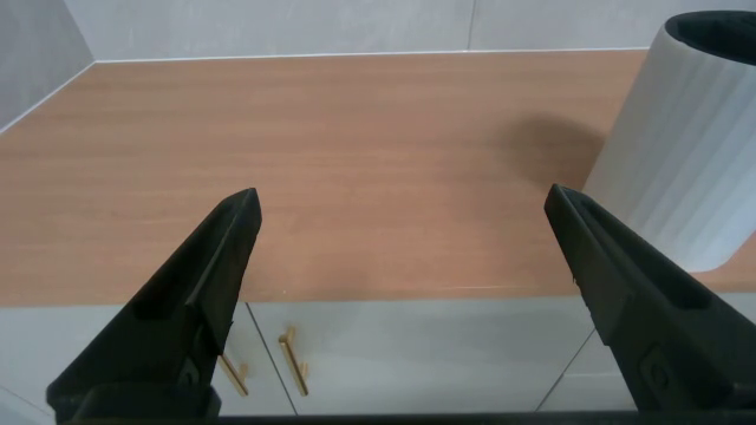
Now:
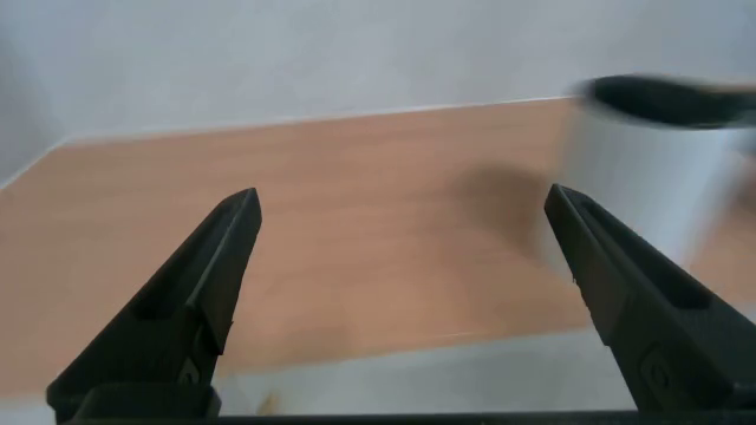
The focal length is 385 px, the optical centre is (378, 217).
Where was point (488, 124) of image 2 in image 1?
[535, 72]
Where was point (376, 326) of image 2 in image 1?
[399, 270]
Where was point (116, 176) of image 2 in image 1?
[144, 102]
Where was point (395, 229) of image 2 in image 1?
[426, 174]
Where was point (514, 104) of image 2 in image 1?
[566, 52]
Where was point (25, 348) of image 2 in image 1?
[55, 261]
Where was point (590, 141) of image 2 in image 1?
[660, 84]
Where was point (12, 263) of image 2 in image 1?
[44, 180]
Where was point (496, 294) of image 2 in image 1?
[529, 249]
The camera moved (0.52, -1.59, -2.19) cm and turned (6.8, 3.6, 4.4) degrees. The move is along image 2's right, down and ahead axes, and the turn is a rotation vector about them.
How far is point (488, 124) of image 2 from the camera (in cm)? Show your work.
In image 1: (535, 72)
Lens distortion: small
Corrected for the turn = (535, 72) rotated by (-6.8, -3.6, -4.4) degrees = (493, 115)
Parallax in y = 115 - 124 = -9 px, too small to triangulate
Depth by eye ≈ 79.7 cm
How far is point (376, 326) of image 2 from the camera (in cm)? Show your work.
In image 1: (399, 270)
Lens distortion: small
Corrected for the turn = (399, 270) rotated by (-6.8, -3.6, -4.4) degrees = (381, 316)
Parallax in y = 316 - 326 = -10 px
Pixels from centre = 316 - 217 = 99 px
Depth = (focal length * move down - pixels from centre * move ahead) / parallax = (385 * (-1.59) - 99 * (-2.19)) / (-10) = (-612.15 - (-216.81)) / (-10) = -395.34 / (-10) = 39.5 cm
